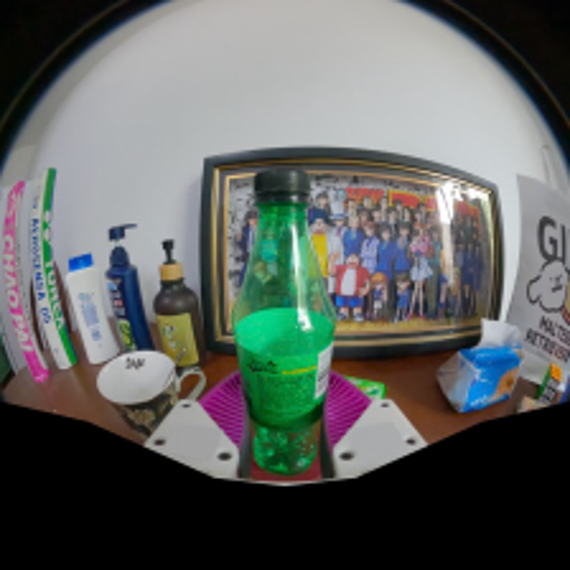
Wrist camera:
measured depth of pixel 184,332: 30 cm
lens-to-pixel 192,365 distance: 32 cm
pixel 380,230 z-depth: 34 cm
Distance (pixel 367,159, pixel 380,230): 12 cm
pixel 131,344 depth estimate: 31 cm
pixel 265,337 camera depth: 9 cm
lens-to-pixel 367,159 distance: 31 cm
